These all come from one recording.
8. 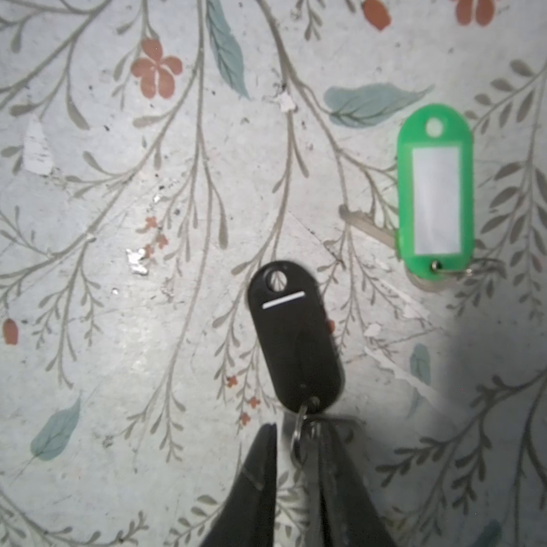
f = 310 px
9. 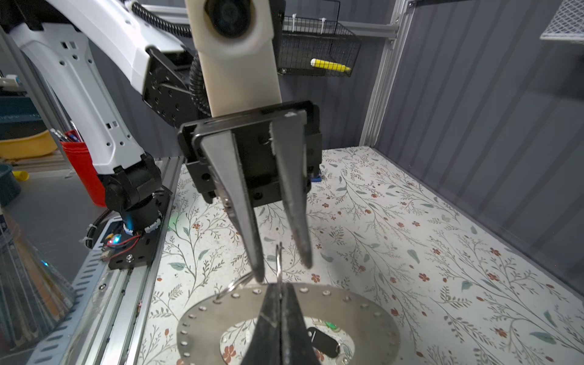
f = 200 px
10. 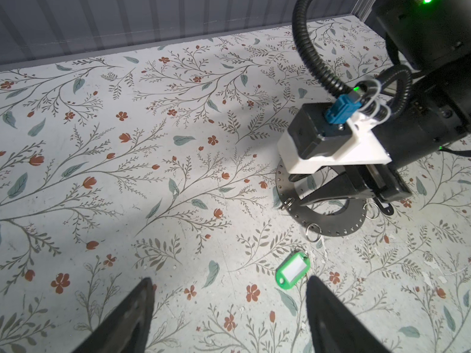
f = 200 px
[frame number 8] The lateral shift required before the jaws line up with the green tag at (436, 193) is 4.3 cm right.
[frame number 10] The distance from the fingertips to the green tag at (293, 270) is 17.6 cm.
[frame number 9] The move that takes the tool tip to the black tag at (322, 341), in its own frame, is 6.1 cm right, 23.5 cm down and 9.8 cm forward.
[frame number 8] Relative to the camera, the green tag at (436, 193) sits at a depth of 9.2 cm.
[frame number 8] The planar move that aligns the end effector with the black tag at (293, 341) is 0.1 cm left and 2.3 cm up.
